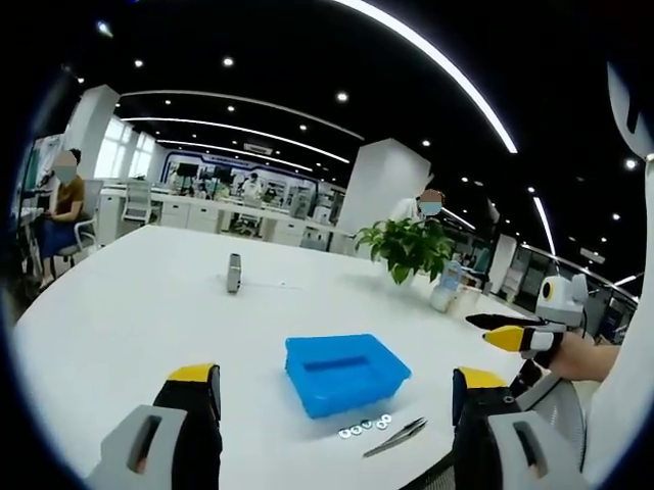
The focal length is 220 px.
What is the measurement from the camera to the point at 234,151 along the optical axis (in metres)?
4.555

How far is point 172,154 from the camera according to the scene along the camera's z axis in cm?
426.6

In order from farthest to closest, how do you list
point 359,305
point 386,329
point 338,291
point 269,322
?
point 338,291, point 359,305, point 386,329, point 269,322

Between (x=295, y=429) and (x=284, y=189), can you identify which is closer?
(x=295, y=429)

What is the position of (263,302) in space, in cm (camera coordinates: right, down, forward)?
(-18.0, 9.4, 48.6)

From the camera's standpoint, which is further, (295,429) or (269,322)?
(269,322)

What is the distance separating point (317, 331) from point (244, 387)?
0.717ft

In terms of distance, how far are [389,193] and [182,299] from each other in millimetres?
3094

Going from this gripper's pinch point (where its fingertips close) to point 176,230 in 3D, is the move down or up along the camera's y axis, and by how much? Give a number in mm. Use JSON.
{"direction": "up", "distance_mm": 219}

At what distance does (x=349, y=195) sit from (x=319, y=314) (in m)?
3.395

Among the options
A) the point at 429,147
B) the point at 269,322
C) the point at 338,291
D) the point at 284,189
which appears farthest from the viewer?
the point at 284,189

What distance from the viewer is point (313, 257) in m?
1.044

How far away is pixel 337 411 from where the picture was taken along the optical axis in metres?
0.236

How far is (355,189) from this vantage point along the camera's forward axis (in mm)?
3524

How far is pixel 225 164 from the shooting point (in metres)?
4.574

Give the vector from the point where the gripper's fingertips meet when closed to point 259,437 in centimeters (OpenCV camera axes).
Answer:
(-9.3, 13.6, 5.4)

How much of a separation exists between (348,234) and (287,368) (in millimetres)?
2965

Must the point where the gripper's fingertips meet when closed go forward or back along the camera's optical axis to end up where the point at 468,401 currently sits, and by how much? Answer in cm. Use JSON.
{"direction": "back", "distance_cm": 5.3}

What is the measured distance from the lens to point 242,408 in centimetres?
20.1

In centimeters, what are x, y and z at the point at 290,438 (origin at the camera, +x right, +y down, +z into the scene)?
(-5.5, 20.1, 18.2)

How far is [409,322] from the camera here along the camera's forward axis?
2.002 ft

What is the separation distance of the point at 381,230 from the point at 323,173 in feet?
15.826

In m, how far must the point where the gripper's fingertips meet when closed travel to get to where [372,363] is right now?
0.273

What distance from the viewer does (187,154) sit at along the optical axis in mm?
4440

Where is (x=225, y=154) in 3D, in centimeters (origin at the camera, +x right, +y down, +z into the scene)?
(-295.2, -282.8, 452.0)

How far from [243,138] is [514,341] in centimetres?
596.1

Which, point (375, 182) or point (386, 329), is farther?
point (375, 182)
